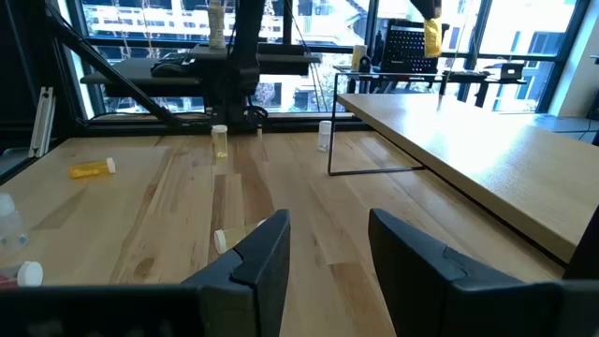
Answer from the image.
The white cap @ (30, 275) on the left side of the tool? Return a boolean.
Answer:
true
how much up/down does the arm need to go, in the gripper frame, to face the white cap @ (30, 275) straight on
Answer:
down 137 mm
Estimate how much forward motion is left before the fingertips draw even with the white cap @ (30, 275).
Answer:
132 mm
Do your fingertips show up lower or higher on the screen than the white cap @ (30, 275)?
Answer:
higher
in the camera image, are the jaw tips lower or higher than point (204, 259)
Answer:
higher
